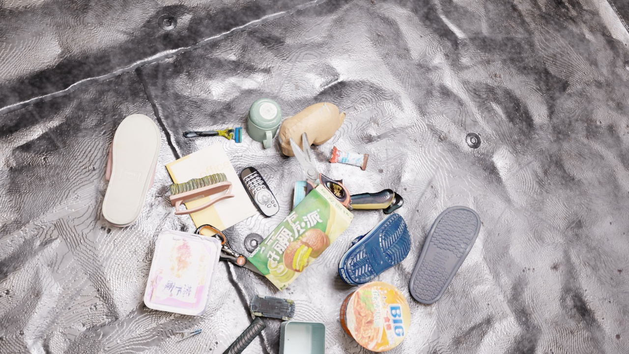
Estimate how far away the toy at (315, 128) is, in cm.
113.4
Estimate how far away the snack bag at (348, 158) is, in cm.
118.9
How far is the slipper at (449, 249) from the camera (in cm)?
115.3
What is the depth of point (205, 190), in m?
1.021
